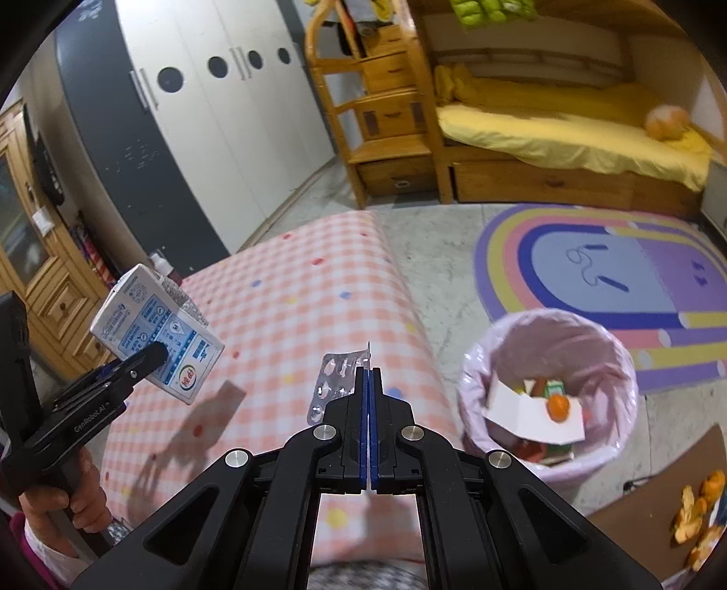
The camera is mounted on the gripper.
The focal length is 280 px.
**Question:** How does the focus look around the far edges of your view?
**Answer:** Slightly soft and blurry.

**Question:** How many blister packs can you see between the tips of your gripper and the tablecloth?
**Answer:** There is one blister pack.

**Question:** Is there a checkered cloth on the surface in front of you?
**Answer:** Yes, a pink and white checkered cloth is in front of you.

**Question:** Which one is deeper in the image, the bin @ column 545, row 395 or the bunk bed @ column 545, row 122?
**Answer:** the bunk bed

